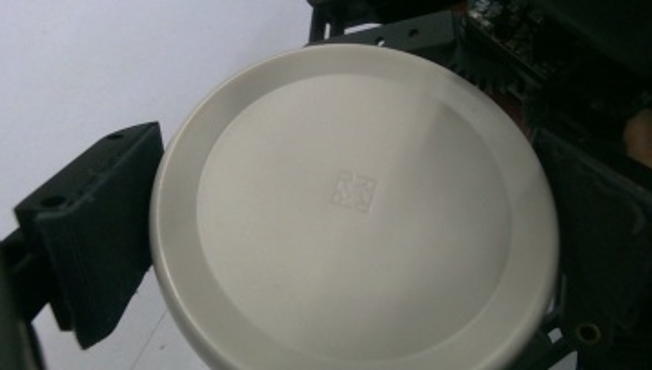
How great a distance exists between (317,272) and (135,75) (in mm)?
268

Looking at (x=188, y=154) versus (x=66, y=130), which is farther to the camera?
(x=66, y=130)

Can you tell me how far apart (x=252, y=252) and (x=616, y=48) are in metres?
0.08

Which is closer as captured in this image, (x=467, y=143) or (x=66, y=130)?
(x=467, y=143)

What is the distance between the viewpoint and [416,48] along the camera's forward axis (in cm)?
11.3

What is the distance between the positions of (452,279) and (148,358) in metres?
0.18

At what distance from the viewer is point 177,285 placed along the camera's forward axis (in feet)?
0.23

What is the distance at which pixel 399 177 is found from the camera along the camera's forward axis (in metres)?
0.08

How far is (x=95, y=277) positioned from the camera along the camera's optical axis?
0.224 ft

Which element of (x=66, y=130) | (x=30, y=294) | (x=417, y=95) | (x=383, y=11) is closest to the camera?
(x=30, y=294)

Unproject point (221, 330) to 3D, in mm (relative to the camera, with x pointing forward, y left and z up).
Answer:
(68, 18, -25)

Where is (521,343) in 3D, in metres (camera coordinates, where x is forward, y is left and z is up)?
(0.067, -0.033, -0.027)

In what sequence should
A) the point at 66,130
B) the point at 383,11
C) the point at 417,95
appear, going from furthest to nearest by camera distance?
the point at 66,130 → the point at 383,11 → the point at 417,95

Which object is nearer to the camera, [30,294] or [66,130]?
[30,294]

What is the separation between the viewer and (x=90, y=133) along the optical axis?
25.9cm

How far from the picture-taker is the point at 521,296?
0.07 m

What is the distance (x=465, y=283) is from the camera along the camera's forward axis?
0.237 ft

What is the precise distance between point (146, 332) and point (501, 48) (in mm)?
203

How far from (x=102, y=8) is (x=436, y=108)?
1.096 ft

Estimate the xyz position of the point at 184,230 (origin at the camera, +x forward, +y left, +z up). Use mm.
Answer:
(76, 27, -9)

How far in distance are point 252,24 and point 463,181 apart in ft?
0.90

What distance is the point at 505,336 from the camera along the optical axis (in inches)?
2.64

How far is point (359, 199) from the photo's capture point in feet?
0.26
